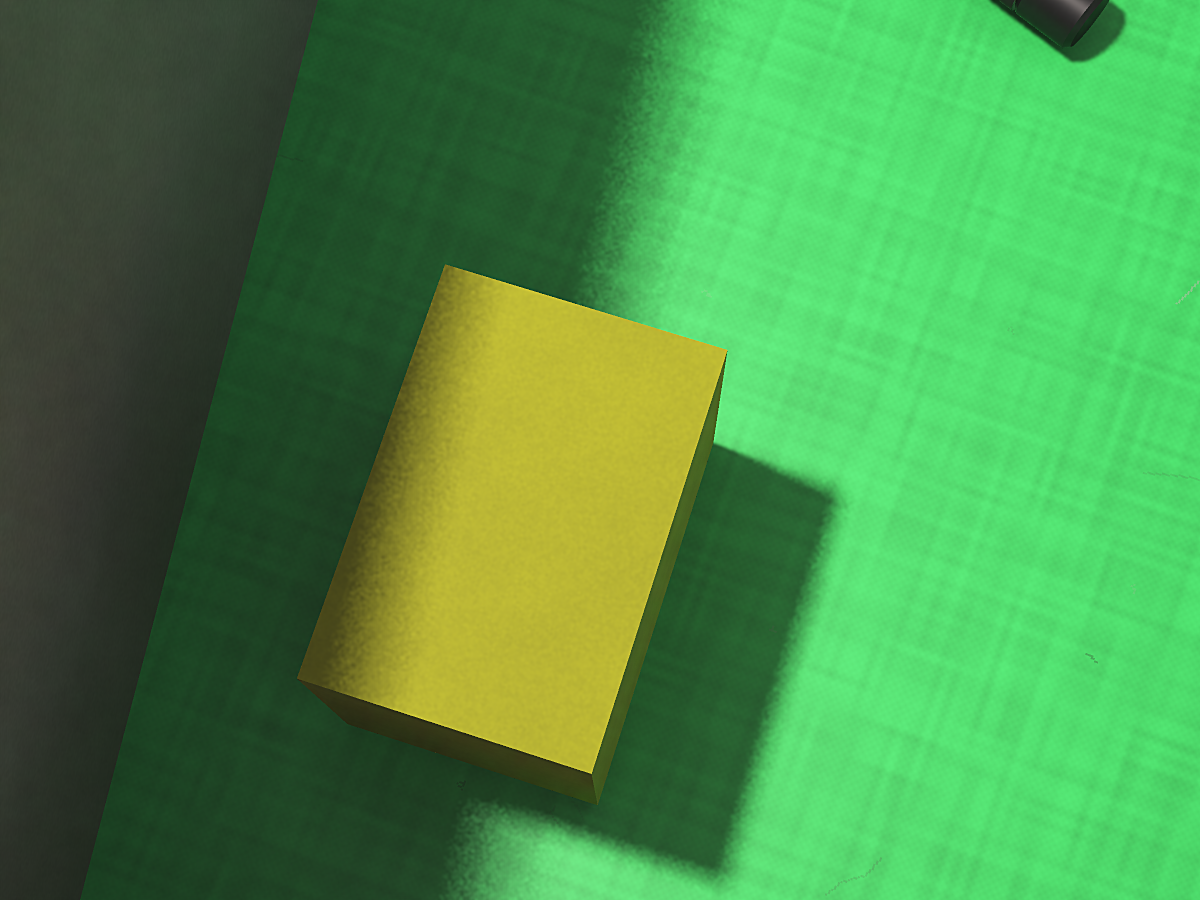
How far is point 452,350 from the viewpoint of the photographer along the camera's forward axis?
297 millimetres

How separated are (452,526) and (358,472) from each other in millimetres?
60

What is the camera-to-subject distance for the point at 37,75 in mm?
242

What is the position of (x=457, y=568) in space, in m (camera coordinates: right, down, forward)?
(-0.020, 0.016, 0.290)

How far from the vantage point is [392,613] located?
288 mm

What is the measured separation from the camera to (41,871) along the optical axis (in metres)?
0.307

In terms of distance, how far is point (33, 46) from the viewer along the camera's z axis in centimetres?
23.9

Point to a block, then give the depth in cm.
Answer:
[517, 533], 29.1 cm

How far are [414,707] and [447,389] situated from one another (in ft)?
0.147

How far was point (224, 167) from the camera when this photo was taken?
32.9 cm

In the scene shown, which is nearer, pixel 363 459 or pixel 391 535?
pixel 391 535

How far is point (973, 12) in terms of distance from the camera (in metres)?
0.366

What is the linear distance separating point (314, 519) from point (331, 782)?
0.043 m

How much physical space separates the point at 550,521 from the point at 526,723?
0.028 metres

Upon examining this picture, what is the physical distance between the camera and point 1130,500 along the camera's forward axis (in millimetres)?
344

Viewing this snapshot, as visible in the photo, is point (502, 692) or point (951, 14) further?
point (951, 14)

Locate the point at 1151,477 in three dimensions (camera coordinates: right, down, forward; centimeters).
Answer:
(9.0, 0.5, 34.5)
